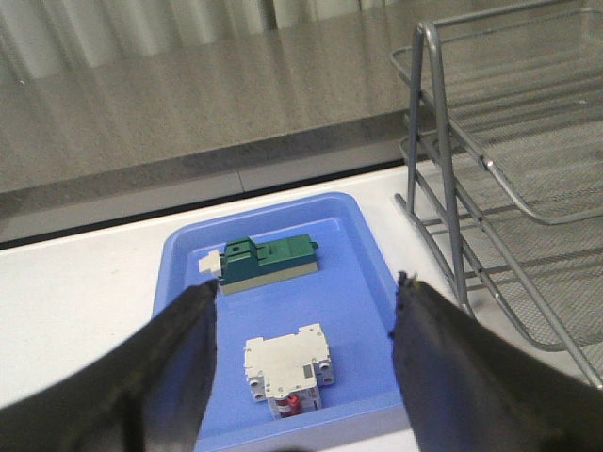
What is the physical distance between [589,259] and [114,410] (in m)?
0.53

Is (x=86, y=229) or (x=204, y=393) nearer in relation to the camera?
(x=204, y=393)

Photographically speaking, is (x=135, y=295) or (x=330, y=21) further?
(x=330, y=21)

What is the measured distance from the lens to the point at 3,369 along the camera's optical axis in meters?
0.52

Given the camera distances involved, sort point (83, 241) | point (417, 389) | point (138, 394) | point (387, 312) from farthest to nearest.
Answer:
point (83, 241) → point (387, 312) → point (417, 389) → point (138, 394)

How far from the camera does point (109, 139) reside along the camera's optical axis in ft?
2.51

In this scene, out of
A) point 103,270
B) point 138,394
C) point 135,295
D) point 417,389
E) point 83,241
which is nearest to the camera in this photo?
point 138,394

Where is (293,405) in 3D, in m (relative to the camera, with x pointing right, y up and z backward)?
(-0.007, -0.165, -0.383)

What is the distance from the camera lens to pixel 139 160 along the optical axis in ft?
2.23

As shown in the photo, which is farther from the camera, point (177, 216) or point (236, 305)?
point (177, 216)

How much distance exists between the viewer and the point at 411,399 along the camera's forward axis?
0.349 feet

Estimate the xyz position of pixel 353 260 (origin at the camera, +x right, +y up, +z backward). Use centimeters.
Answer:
(6.2, -6.7, -56.0)

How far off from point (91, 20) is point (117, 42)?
77 mm

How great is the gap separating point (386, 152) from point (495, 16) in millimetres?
335

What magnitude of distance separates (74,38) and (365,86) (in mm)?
773

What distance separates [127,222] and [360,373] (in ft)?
1.52

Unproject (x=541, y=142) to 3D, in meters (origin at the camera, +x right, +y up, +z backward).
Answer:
(0.216, 0.057, -0.421)

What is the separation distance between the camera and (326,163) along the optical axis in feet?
2.35

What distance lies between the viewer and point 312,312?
19.81 inches

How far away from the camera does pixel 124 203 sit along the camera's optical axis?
0.71 m

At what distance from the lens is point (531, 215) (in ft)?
1.06

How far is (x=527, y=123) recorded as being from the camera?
0.45 m

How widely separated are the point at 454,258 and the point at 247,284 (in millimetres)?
238
